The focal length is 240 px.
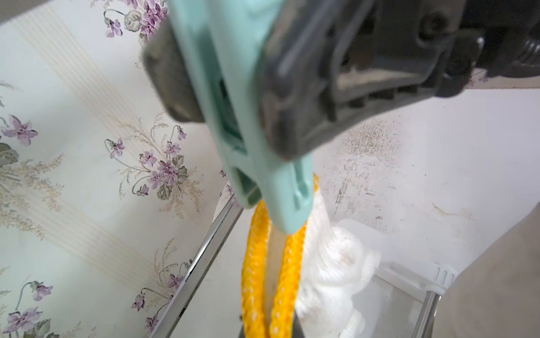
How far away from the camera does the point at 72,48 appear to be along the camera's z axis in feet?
0.84

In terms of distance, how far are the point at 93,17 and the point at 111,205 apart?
20.5cm

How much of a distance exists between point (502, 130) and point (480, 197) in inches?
5.21

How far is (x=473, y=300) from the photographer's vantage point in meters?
0.18

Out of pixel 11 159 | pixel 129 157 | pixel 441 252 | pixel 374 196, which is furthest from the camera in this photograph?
pixel 374 196

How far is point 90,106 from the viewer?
279mm

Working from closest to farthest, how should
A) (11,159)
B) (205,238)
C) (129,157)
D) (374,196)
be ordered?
(11,159) → (129,157) → (374,196) → (205,238)

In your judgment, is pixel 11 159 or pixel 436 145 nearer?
pixel 11 159

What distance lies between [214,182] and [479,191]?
405 millimetres

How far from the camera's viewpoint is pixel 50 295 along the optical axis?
26.9 centimetres

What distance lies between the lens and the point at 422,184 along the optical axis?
1.165 feet

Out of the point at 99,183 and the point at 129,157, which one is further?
the point at 129,157

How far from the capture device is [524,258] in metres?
0.15

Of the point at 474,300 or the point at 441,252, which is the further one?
the point at 441,252

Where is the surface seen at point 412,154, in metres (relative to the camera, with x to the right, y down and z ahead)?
(0.233, -0.023, 0.395)

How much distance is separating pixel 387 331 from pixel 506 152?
0.29 m

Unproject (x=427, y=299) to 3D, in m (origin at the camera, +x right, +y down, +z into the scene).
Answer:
(0.153, 0.118, 0.239)

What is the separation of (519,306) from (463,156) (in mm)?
268

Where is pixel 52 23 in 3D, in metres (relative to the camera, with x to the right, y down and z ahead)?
(-0.217, -0.136, 0.240)

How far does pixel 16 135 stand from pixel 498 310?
418mm

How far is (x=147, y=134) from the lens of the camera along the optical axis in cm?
34.0

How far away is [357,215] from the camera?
1.171 ft

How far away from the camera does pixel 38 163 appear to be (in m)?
0.25
